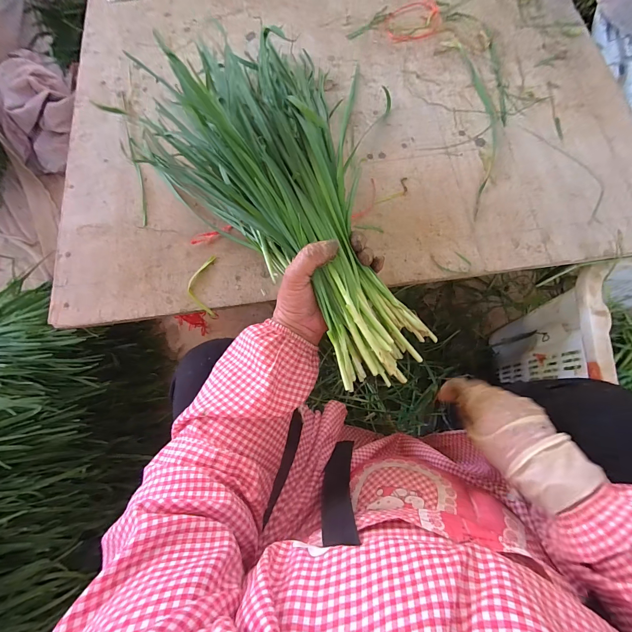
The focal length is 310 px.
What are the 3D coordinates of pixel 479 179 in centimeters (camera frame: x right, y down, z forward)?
(24.8, -20.6, 47.0)

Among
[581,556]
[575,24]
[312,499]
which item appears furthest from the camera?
[575,24]

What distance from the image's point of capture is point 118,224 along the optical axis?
46.7 cm

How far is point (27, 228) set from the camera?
899mm

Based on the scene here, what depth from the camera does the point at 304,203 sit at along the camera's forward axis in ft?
0.96

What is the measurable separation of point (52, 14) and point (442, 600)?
1739 millimetres

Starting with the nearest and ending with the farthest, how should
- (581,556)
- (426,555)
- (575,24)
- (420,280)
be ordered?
(426,555) → (581,556) → (420,280) → (575,24)

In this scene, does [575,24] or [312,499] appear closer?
[312,499]

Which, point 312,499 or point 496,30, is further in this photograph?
point 496,30

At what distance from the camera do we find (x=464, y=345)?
78.4 centimetres

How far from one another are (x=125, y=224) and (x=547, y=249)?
616 millimetres

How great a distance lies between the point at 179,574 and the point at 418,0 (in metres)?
0.88

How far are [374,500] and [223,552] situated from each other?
163 millimetres

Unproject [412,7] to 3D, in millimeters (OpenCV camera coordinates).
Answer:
(178, -571, 575)

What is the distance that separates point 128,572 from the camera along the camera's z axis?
0.20 meters

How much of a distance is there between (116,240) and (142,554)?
0.41 metres

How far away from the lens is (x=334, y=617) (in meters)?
0.17

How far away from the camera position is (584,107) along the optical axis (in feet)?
1.63

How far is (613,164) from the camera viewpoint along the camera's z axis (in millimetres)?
468

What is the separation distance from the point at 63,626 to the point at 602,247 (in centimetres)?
65.9

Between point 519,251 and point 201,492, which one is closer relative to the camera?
point 201,492

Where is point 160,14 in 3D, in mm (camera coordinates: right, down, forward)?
(-295, -570, 588)

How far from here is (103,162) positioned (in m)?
0.49
